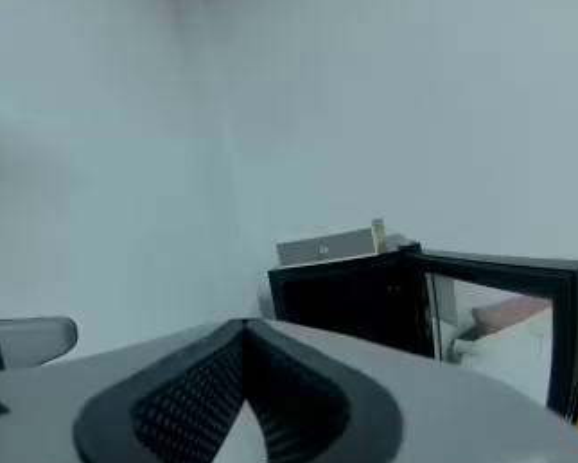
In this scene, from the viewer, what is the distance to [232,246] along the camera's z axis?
3.359 ft

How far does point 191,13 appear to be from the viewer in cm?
99.1

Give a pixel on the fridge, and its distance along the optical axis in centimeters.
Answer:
(359,297), 69.2 centimeters

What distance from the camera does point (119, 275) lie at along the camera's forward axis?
2.018 ft

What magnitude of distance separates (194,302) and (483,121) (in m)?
1.144

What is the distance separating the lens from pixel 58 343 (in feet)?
0.403

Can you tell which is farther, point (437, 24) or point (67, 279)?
point (437, 24)

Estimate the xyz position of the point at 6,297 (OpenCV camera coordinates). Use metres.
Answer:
(-0.512, 0.145, 0.343)

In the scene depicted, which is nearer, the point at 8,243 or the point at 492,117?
the point at 8,243

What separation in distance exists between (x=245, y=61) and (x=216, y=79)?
0.145 meters

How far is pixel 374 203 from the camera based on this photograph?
2.971 ft

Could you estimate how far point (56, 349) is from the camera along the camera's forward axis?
0.399 ft

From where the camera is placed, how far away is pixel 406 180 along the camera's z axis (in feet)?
2.852

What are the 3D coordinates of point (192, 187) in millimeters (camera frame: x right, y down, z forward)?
(-366, -165, 981)

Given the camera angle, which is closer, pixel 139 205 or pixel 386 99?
pixel 139 205

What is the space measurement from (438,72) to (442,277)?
716mm

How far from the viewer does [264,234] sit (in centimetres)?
101.7

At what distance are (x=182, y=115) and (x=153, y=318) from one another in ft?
2.556
